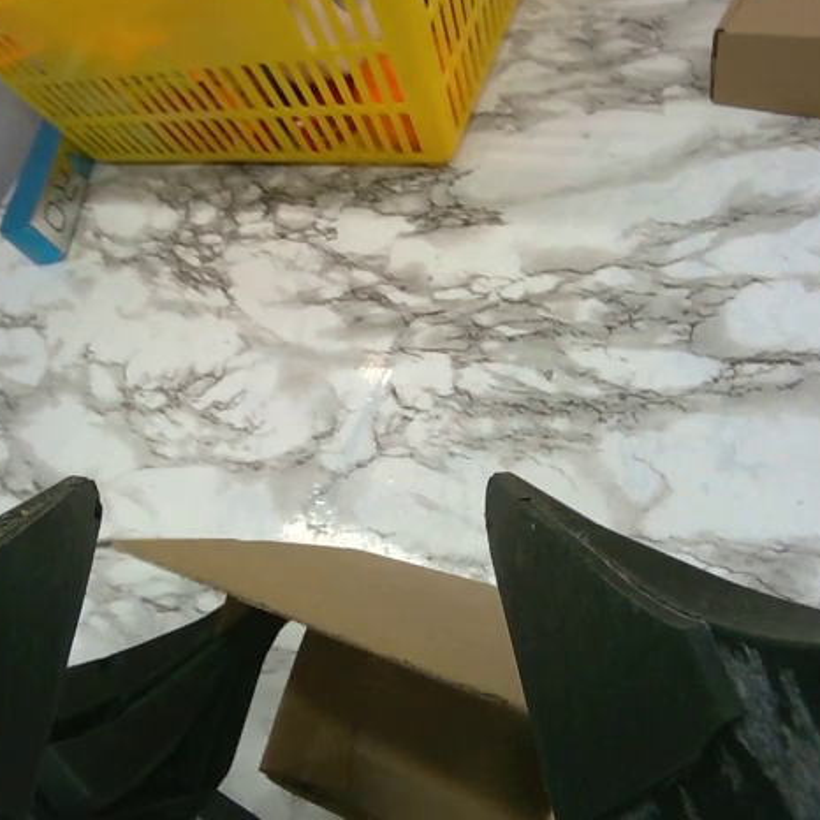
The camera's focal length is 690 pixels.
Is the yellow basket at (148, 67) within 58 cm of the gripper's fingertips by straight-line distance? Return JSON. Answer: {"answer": true}
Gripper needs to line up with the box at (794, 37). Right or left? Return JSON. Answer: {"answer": "right"}
